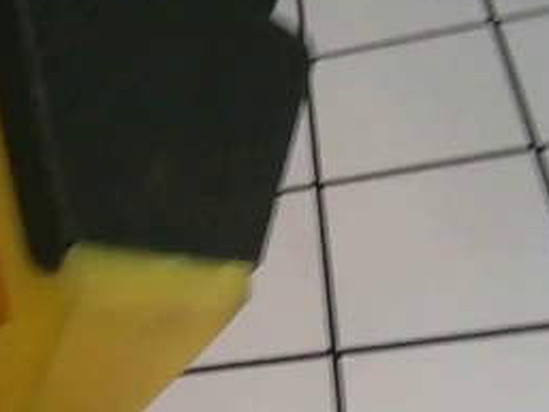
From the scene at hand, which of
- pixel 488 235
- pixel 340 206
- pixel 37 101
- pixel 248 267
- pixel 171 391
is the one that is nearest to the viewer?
pixel 37 101

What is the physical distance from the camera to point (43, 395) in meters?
0.086

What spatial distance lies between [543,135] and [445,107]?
50mm

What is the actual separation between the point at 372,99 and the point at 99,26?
0.387m

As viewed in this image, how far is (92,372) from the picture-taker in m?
0.090

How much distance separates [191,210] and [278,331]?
279mm

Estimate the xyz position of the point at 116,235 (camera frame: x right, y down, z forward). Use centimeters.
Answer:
(-1.6, 0.3, 8.3)

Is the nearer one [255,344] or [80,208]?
[80,208]

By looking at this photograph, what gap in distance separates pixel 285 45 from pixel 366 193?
307 millimetres

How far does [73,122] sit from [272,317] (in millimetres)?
300

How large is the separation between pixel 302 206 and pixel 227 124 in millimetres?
317

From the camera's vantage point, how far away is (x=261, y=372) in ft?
1.160

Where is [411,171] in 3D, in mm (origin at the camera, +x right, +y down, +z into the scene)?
(64, -15, 420)

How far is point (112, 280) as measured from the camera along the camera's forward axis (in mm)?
82

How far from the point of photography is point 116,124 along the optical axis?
8.3cm

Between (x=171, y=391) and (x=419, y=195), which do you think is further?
(x=419, y=195)

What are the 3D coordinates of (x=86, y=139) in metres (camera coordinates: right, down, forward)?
(-0.018, -0.006, 0.079)

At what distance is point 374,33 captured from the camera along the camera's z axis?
49.9 centimetres

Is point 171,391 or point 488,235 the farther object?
point 488,235

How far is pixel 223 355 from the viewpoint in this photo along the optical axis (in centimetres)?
36.3

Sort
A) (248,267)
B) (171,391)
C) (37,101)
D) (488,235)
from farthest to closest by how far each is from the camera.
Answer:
1. (488,235)
2. (171,391)
3. (248,267)
4. (37,101)

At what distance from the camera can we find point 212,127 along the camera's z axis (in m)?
0.097

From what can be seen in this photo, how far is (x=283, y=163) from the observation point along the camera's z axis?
111 mm
